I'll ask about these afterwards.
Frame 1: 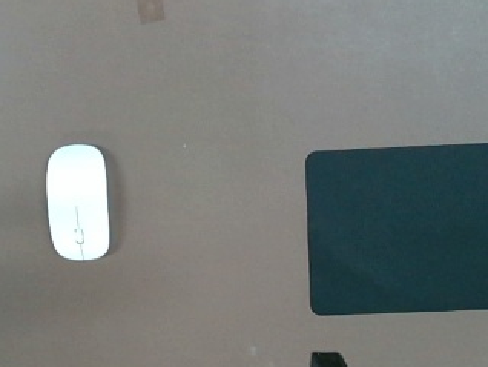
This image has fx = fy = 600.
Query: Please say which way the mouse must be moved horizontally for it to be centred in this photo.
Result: Right
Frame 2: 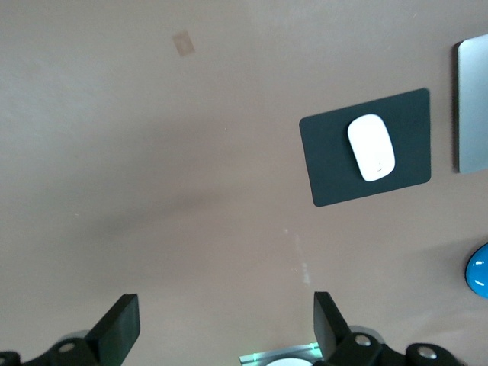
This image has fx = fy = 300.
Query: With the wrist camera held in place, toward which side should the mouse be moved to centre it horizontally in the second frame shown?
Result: Left
